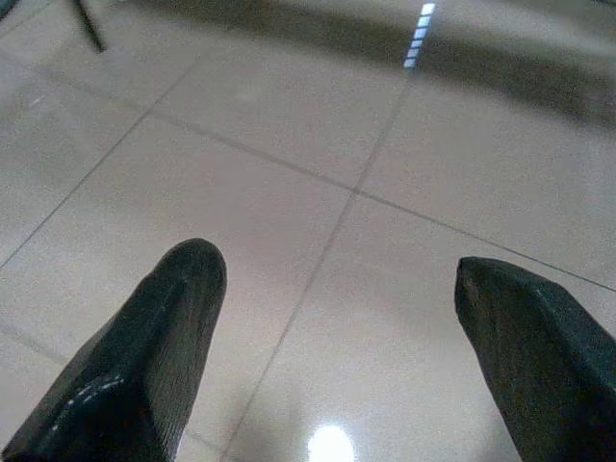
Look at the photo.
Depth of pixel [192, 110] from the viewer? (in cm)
About 96.9 centimeters
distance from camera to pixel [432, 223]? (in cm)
About 81.0 centimeters
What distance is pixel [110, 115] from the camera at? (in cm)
About 96.3 centimeters
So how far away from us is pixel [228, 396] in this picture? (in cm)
About 65.1 centimeters
